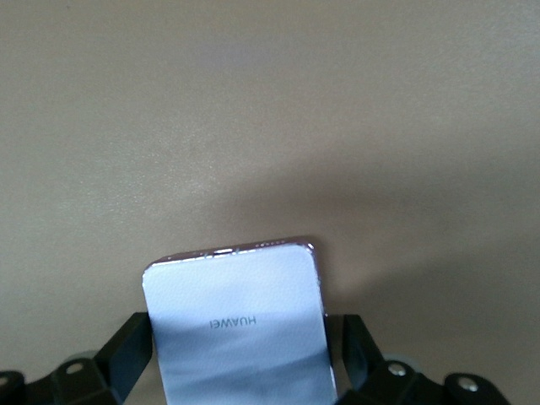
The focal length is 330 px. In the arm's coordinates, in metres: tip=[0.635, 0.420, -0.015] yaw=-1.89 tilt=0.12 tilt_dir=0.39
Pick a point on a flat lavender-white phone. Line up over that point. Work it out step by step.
Flat lavender-white phone: pixel (240, 330)
Going straight down, the gripper lands at: (250, 322)
Offset right in the picture ≈ 0.000 m
Offset up in the picture ≈ 0.007 m (measured parallel to the ground, though from here the point appears below the landing spot)
Picture right, in the arm's axes = (cos(yaw), sin(yaw)) = (cos(-1.89), sin(-1.89)) = (-0.314, -0.949)
Picture up, in the arm's axes = (-sin(yaw), cos(yaw)) = (0.949, -0.314)
Move = offset right · picture right + offset up · picture up = 0.000 · (-0.314, -0.949) + 0.007 · (0.949, -0.314) = (0.007, -0.002) m
Target = tip + move = (0.635, 0.420) + (0.007, -0.002) = (0.642, 0.418) m
Length of the move = √(0.007² + (-0.002)²) = 0.007 m
Lined up before moving (within 0.02 m)? 0.007 < 0.02, so yes
